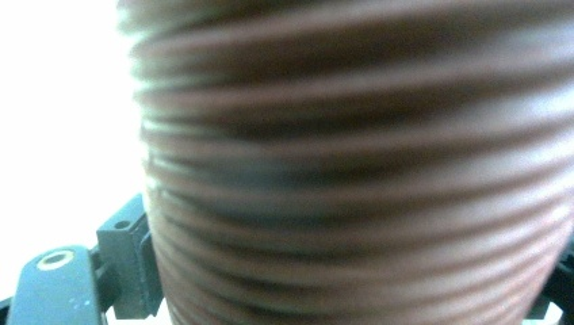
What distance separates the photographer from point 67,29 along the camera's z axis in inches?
12.00

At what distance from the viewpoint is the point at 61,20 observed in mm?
309

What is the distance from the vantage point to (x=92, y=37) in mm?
316

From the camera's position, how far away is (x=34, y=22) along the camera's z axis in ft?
0.953

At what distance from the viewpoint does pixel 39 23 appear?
11.49 inches
